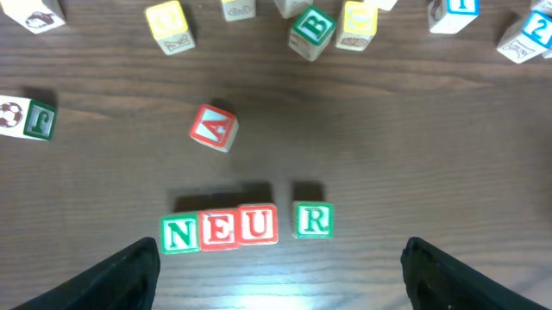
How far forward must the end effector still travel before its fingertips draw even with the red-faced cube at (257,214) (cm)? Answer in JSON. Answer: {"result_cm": 10.8}
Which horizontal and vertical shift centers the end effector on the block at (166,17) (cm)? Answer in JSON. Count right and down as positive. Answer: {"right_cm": -9.5, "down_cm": -7.3}
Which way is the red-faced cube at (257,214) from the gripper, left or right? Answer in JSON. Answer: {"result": "left"}
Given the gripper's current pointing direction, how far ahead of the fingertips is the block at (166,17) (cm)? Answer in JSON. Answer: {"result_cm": 19.2}
